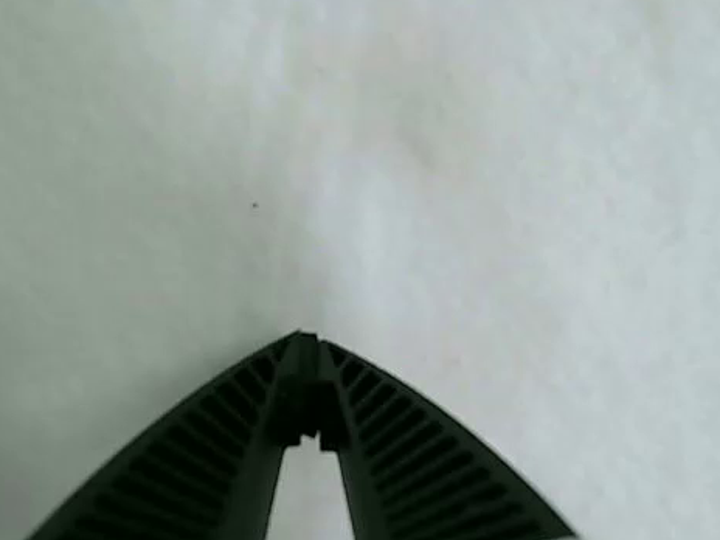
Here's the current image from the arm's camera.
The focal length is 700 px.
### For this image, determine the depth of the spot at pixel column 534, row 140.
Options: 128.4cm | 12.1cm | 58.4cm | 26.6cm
12.1cm

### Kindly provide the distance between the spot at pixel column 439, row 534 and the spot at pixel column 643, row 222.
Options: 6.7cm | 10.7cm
6.7cm

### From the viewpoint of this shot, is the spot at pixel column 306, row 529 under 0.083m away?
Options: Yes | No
No

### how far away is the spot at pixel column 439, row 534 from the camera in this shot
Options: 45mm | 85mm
85mm

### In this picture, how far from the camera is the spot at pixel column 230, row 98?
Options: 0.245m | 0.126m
0.126m

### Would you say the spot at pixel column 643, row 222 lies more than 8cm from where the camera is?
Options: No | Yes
Yes

